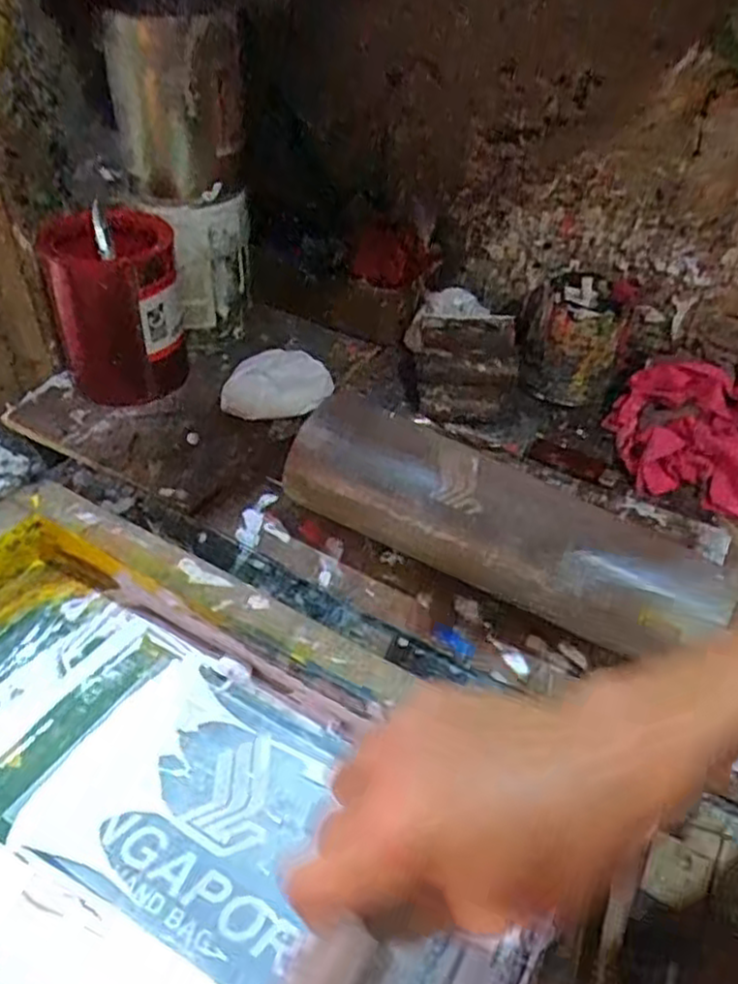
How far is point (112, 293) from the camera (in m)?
0.58
